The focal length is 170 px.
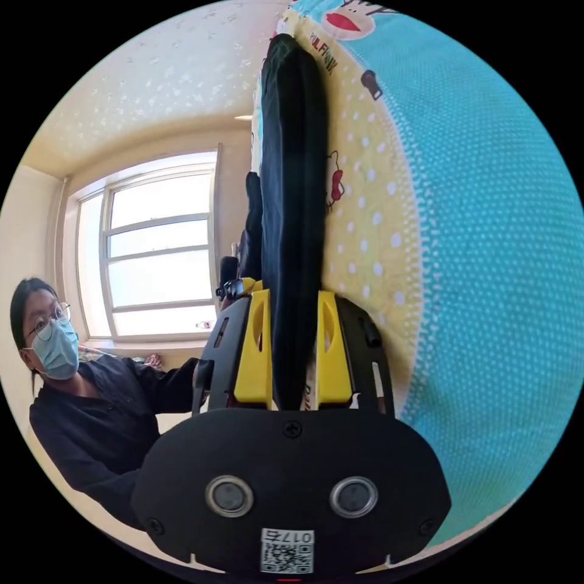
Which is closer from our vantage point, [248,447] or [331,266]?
[248,447]

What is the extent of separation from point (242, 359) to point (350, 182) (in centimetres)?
11.1

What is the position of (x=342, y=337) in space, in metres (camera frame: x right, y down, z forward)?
(0.025, 0.020, 0.083)

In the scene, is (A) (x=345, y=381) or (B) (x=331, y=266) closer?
(A) (x=345, y=381)

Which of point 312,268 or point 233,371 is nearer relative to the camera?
point 233,371

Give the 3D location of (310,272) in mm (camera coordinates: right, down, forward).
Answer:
(14, -20, 127)

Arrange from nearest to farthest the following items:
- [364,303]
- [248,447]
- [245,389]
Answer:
[248,447]
[245,389]
[364,303]

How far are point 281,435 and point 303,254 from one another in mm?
111

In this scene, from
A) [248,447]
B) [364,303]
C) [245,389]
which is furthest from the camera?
[364,303]

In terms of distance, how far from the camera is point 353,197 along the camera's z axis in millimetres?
82

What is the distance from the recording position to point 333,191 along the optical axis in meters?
0.097

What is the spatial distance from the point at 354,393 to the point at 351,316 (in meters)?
0.043

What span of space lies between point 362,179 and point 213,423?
0.125 meters

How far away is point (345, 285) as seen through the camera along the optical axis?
0.342 feet

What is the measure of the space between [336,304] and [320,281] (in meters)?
0.035

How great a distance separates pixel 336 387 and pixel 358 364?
0.049ft

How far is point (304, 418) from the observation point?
0.154 feet

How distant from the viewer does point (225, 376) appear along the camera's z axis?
0.065m

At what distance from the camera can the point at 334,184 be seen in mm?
95

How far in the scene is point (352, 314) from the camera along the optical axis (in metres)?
0.093

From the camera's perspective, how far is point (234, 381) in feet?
0.212

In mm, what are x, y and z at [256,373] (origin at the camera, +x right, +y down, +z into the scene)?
(-16, 32, 68)

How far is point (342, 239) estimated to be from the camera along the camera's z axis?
0.100m
